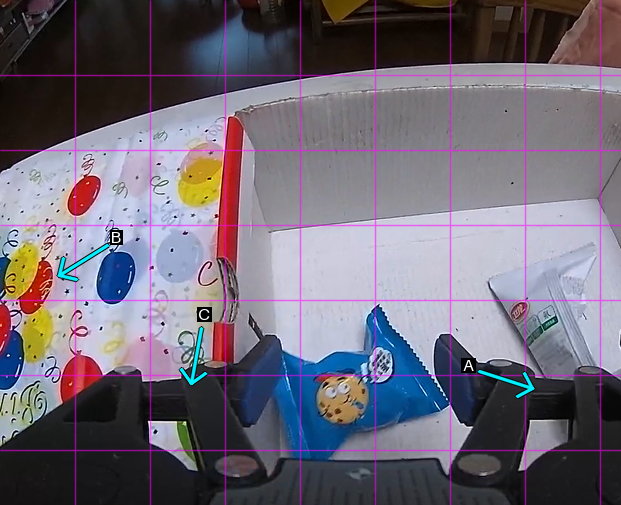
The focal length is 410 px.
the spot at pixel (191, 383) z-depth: 3.7 inches
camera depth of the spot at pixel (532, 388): 3.4 inches
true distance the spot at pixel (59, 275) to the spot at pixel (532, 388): 13.2 inches
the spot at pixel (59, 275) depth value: 11.7 inches
